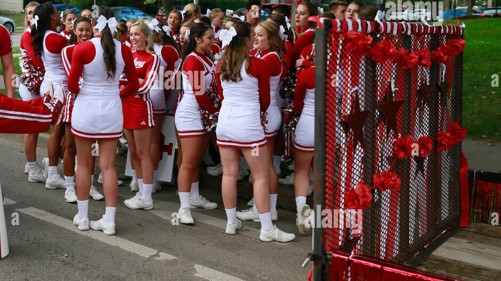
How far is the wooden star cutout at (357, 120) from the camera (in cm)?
383.8
